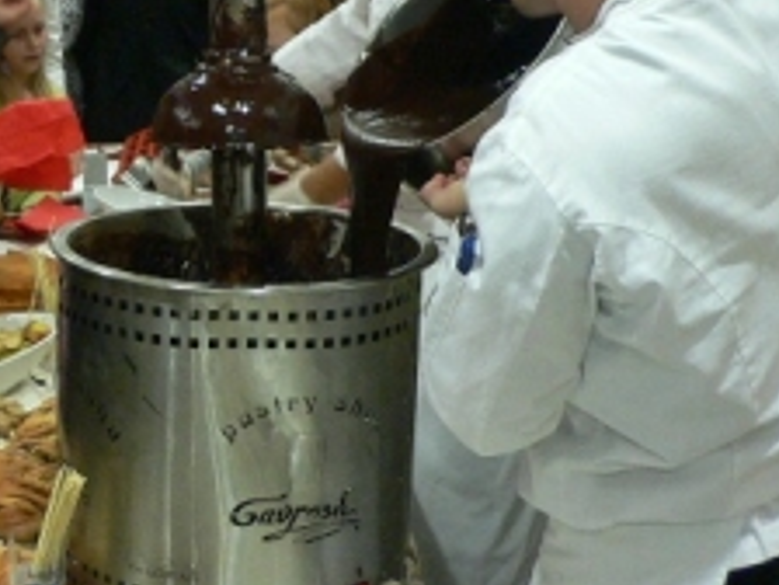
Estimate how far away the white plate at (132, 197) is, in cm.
297.0
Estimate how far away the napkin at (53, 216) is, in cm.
329.9
